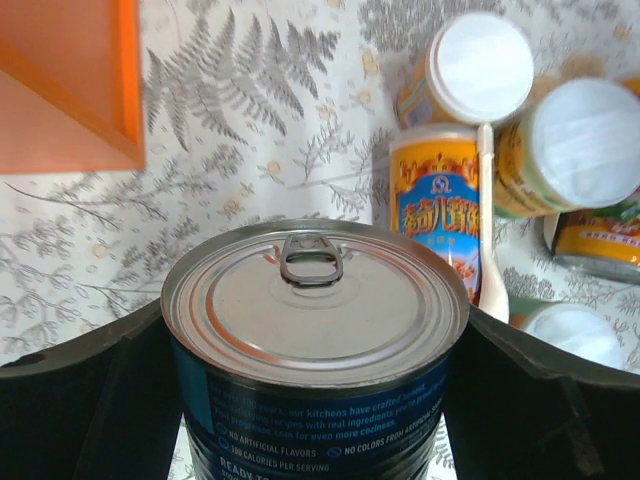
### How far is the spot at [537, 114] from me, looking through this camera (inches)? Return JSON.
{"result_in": 8.7}

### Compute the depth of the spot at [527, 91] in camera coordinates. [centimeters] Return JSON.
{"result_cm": 23.1}

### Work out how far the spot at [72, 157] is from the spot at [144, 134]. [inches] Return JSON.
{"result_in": 2.1}

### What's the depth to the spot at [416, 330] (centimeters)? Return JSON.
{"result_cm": 9.4}

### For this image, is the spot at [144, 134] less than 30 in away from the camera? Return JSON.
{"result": true}

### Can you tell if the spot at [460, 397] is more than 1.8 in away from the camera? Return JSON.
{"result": true}

